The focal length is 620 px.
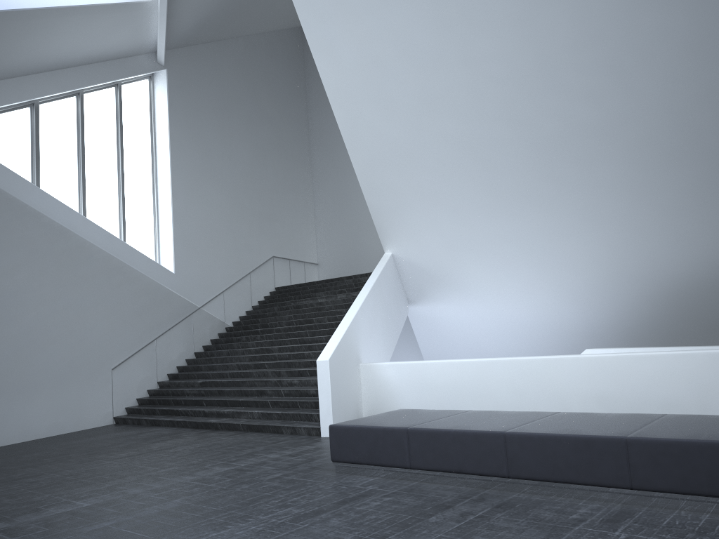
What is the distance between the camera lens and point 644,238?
11.2m

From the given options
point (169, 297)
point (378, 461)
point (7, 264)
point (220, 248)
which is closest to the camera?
point (378, 461)

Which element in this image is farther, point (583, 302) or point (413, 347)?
point (413, 347)

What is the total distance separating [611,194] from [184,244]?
1155cm

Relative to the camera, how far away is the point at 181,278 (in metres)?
17.3

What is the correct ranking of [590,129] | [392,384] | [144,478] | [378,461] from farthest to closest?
[392,384] → [590,129] → [144,478] → [378,461]

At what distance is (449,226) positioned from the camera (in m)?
13.9

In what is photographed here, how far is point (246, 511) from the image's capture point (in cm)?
597

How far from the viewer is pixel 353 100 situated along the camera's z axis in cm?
1227

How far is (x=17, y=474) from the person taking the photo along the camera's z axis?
29.1 feet

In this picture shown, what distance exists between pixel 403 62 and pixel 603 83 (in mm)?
3403

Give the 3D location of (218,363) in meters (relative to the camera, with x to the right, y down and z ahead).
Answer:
(-3.65, 2.45, 16.16)

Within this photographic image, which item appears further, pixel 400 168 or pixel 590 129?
pixel 400 168

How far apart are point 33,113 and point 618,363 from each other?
1319 centimetres

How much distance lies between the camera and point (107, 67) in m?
15.6

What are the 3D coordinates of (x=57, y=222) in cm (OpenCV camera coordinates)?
(-666, -104, 1371)

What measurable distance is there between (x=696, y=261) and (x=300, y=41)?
19.4 metres

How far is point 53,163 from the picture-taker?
1454cm

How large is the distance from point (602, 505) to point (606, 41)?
6308 millimetres

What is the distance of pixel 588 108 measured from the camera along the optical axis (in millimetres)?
9646

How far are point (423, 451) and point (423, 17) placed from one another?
22.3ft

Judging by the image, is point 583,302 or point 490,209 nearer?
point 490,209

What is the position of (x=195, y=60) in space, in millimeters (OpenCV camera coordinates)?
(-5003, -6374, 19000)
